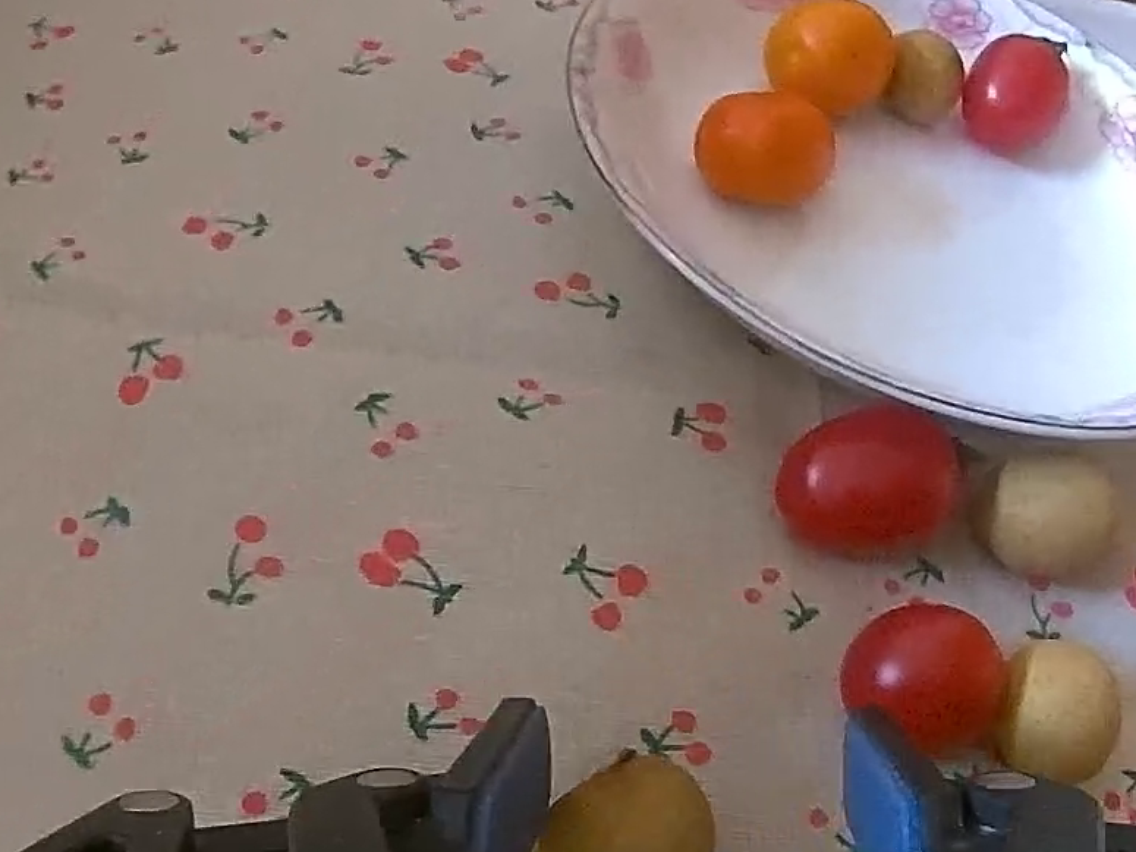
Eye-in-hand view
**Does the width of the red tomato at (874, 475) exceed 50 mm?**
No

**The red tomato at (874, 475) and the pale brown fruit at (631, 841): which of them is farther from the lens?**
red tomato

